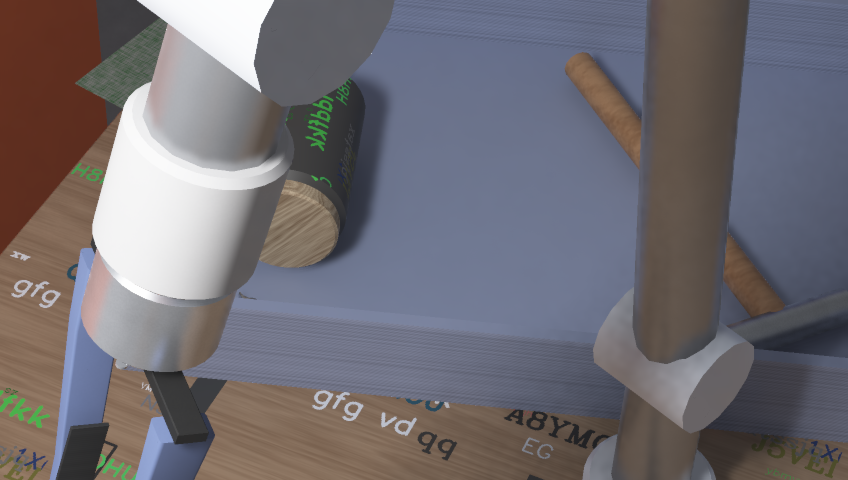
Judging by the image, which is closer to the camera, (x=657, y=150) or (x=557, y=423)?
(x=657, y=150)

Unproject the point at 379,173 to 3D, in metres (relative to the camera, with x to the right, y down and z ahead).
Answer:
(-0.034, -0.051, 1.622)

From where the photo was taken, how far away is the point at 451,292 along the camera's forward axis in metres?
1.54

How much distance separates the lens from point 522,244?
1573mm

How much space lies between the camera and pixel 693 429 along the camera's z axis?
4.216ft

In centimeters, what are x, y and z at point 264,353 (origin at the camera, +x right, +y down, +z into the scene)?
(-11.0, 7.8, 144.8)

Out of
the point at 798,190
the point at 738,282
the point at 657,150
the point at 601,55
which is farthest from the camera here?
the point at 601,55

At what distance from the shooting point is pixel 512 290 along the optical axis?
5.050 ft

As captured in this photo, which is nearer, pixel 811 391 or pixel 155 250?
pixel 155 250

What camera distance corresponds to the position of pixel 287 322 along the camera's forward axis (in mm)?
1423

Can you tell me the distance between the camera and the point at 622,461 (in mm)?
1350

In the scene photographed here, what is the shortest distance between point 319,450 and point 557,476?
162 millimetres

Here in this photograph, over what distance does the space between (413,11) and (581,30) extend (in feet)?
0.45

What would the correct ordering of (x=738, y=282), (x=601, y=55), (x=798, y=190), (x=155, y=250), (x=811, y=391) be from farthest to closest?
(x=601, y=55)
(x=798, y=190)
(x=738, y=282)
(x=811, y=391)
(x=155, y=250)

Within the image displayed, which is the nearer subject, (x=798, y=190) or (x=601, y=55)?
(x=798, y=190)

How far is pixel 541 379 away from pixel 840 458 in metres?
0.21

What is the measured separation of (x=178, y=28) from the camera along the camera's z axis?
0.73m

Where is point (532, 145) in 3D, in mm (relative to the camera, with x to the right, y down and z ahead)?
(85, -74, 1651)

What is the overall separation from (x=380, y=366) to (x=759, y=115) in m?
0.43

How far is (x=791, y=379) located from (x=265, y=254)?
390mm

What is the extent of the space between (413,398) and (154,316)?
67.4cm

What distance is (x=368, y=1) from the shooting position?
2.398 feet

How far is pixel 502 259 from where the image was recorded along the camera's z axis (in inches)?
61.47
